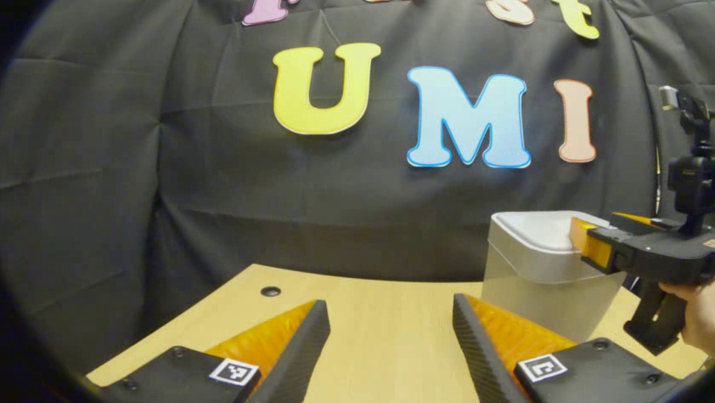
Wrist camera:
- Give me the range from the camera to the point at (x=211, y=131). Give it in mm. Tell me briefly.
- That's 777 mm.
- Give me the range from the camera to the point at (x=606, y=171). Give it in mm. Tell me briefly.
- That's 615 mm.
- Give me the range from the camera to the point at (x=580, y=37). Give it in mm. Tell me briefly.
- That's 528 mm.
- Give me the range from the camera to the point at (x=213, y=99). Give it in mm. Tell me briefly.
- That's 758 mm.
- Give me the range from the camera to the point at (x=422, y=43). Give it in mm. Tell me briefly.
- That's 640 mm.
